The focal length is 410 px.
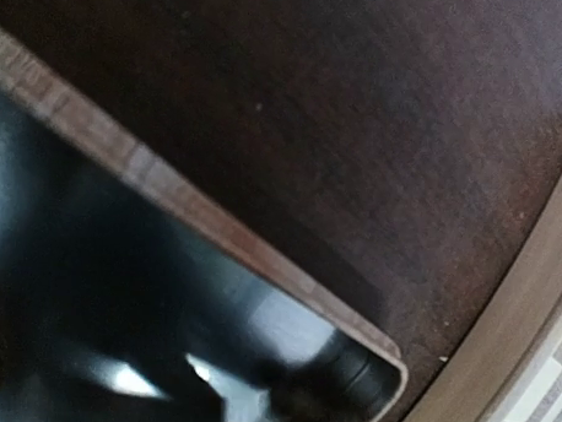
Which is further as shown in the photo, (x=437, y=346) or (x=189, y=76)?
(x=437, y=346)

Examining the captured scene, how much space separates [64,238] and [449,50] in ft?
0.290

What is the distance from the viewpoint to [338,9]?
7.1 cm

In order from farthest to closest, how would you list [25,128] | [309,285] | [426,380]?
[426,380] → [309,285] → [25,128]

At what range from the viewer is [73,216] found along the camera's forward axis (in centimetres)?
6.0

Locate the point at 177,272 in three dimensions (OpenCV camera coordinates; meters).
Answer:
(-0.019, 0.011, 0.072)

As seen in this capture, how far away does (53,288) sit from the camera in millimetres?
63

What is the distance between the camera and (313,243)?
0.283 feet

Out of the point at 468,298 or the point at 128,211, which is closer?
the point at 128,211

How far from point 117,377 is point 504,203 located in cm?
11.5

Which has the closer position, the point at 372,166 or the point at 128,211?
the point at 128,211

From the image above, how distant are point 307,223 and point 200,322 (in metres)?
0.029

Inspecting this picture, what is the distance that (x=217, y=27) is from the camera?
0.063 metres

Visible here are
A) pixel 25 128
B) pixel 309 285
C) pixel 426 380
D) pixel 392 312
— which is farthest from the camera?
pixel 426 380

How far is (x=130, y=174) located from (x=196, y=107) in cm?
1.9

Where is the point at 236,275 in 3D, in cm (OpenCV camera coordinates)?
(-0.8, 1.2, 7.7)

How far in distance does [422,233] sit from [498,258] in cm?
4.3

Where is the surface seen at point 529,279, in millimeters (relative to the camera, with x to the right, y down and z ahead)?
(84, 22, 121)

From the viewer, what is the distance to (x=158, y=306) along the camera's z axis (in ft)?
0.239

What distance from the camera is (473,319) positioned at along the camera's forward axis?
13.0 cm

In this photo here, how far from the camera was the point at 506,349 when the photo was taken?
117 millimetres

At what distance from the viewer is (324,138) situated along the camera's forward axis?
7.9 centimetres
